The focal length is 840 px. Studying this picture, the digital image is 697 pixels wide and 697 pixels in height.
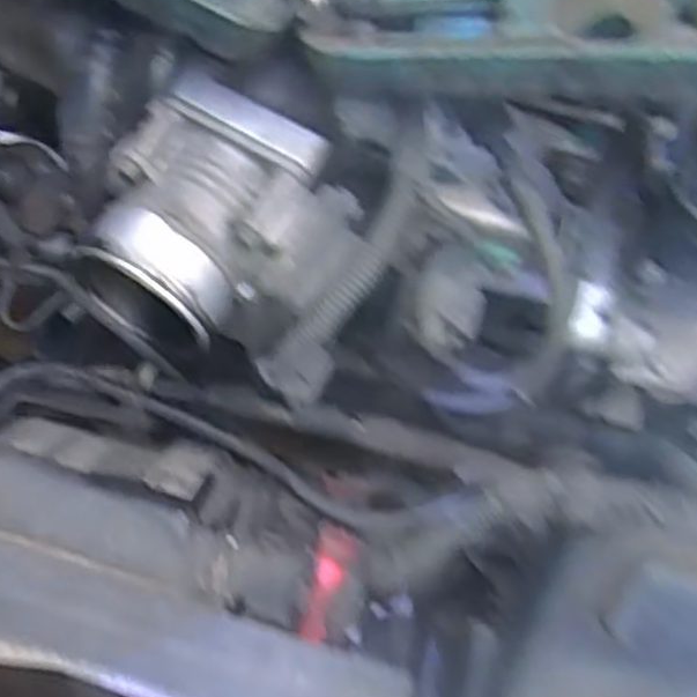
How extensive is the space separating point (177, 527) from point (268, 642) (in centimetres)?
7.3

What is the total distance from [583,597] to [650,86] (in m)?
0.189

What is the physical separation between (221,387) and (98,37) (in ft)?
0.715

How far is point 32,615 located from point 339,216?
0.213 meters

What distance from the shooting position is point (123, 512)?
0.396m

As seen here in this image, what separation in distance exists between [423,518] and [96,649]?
164 millimetres

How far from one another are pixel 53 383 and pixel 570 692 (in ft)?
0.931

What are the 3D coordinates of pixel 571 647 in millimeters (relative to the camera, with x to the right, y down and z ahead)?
(81, 112, 349)

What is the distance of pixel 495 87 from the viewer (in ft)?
1.067

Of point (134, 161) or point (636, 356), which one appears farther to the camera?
point (636, 356)

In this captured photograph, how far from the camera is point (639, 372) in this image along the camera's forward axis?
0.470m

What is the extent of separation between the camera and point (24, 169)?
53.6cm

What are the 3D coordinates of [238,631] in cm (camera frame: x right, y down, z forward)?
(-4.8, 11.7, 35.7)

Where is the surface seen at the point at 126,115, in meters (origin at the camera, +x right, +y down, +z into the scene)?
(-0.104, -0.110, 0.374)

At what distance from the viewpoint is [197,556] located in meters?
0.394

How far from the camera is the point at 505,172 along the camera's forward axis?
0.391m

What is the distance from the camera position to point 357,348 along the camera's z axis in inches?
21.92

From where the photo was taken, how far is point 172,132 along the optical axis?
1.178 ft

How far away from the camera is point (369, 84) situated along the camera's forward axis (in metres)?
0.335
